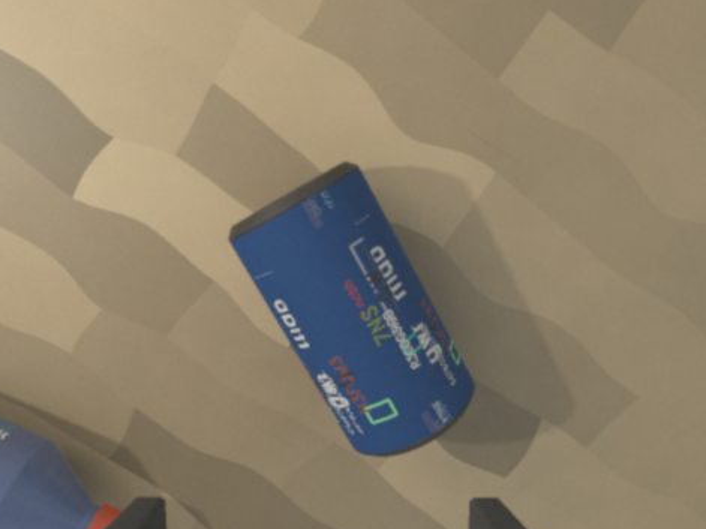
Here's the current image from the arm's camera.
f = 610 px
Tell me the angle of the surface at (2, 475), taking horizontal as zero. 54°
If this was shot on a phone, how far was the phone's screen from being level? 11°
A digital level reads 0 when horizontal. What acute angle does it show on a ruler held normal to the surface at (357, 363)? 81°
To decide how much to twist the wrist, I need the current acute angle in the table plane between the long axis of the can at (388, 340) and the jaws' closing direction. 61°
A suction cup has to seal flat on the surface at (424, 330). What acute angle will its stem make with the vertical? 51°
